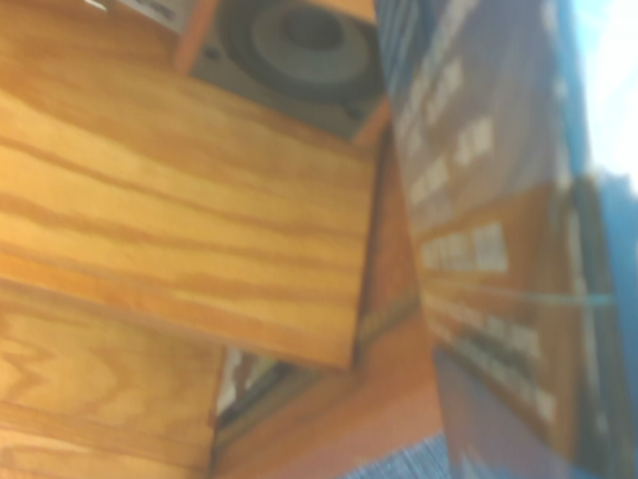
1. How much more depth does the surface at (223, 455) have than the surface at (119, 175), in cm? Roughly is fine. Spell it out.
twenty-eight centimetres
2. How much more depth does the surface at (240, 376) have than the dark round speaker at (297, 53), in cm? Roughly is fine. Spell it out.
thirty-one centimetres
3. Along the viewing direction, how far away is the surface at (340, 87), in cm? Roughly is fine. Spell it out.
fifty-nine centimetres
4. Where along the depth axis is the surface at (76, 88), counting from the camera, in cm? Roughly is fine. Spell it out.
fifty-nine centimetres
